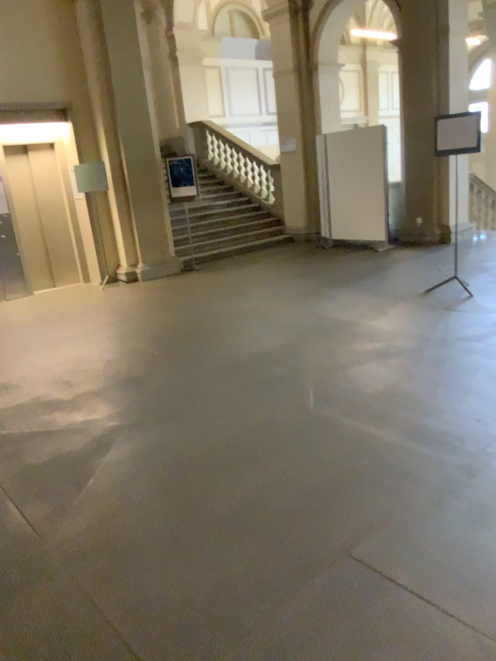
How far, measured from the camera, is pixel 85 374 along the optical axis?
4.55 m

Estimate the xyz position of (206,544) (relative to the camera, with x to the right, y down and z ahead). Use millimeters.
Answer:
(-171, 944, 2307)

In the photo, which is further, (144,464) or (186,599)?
(144,464)

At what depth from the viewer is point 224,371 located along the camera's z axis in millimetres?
4254

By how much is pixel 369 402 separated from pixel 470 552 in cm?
141

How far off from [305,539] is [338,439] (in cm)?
87

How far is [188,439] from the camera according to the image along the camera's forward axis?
3242 millimetres

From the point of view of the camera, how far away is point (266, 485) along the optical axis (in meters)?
2.69

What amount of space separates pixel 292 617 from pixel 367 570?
1.17ft

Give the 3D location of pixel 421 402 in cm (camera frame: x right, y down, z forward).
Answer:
(109, 50, 338)

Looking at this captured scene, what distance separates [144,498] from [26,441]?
3.89 feet

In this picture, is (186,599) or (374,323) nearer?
(186,599)

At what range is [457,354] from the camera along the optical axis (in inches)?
160

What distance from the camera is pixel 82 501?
2.73 m

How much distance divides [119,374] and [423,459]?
2.61 m

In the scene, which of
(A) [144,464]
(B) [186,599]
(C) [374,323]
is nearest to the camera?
(B) [186,599]

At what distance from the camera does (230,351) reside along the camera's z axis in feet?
15.4

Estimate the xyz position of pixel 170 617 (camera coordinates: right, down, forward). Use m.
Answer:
(-0.27, 1.05, 1.94)

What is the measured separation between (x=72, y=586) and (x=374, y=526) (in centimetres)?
126

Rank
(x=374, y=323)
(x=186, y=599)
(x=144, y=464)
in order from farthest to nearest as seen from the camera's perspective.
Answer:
(x=374, y=323) > (x=144, y=464) > (x=186, y=599)

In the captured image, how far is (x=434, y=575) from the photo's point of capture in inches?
78.7

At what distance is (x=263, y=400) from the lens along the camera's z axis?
3.67 meters
